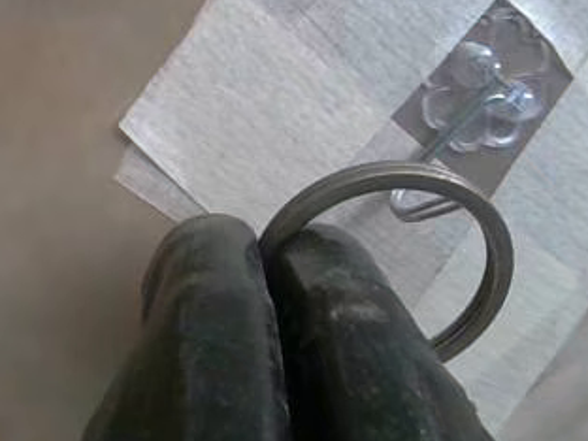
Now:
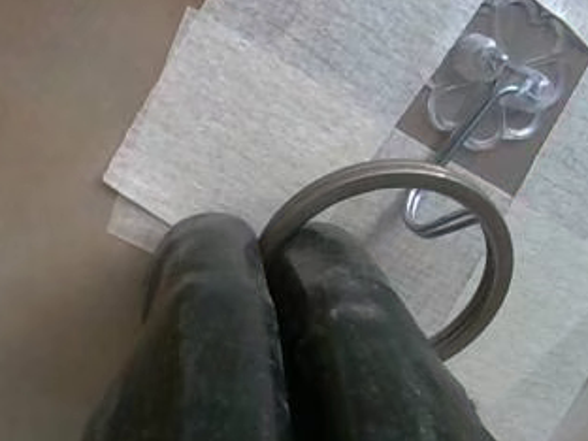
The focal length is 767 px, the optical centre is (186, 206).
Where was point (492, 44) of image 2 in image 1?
[487, 53]
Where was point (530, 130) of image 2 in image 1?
[510, 140]
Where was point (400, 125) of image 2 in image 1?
[395, 117]
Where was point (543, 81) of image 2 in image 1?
[527, 95]
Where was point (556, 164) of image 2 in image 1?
[529, 176]
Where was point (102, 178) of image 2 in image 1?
[118, 125]
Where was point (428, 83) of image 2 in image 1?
[425, 82]
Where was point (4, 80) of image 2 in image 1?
[41, 16]
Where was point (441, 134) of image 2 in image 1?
[431, 132]
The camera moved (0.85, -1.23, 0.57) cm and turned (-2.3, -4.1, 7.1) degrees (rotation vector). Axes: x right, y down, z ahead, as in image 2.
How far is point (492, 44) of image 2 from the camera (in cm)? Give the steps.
Same point in image 1: (487, 53)
Lens distortion: small
With the camera's turn undone = (487, 53) rotated by (2.3, 4.1, -7.1) degrees = (531, -26)
Parallax in y = -26 - 44 = -70 px
Pixels from centre = -26 - 206 = -232 px
Depth = (focal length * move down - pixels from centre * move ahead) / parallax = (767 * (-1.23) - (-232) * 0.57) / (-70) = (-943.41 - (-132.24)) / (-70) = -811.17 / (-70) = 11.6 cm
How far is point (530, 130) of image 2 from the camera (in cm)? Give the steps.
Same point in image 1: (510, 140)
Lens distortion: small
With the camera's turn undone = (510, 140) rotated by (2.3, 4.1, -7.1) degrees = (565, 62)
Parallax in y = 62 - 130 = -68 px
Pixels from centre = 62 - 206 = -144 px
Depth = (focal length * move down - pixels from centre * move ahead) / parallax = (767 * (-1.23) - (-144) * 0.57) / (-68) = (-943.41 - (-82.08)) / (-68) = -861.33 / (-68) = 12.7 cm
